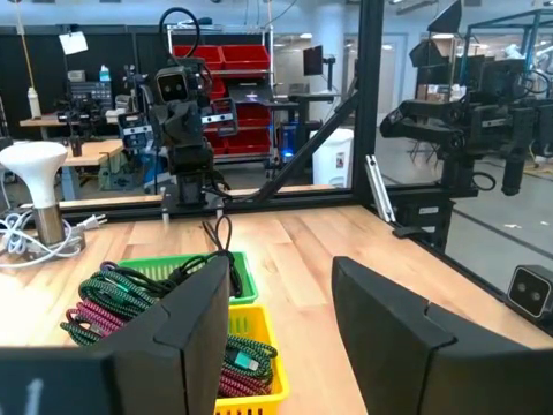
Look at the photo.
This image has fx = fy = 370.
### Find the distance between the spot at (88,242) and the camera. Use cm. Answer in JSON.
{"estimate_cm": 62.2}

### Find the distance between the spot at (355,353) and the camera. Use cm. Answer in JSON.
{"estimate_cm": 9.0}

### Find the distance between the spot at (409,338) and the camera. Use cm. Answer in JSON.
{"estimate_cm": 6.7}

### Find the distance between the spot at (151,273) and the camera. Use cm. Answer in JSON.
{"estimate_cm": 43.6}

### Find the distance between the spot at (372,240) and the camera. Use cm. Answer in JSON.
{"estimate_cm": 63.6}

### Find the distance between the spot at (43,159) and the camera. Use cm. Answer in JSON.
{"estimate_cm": 52.4}

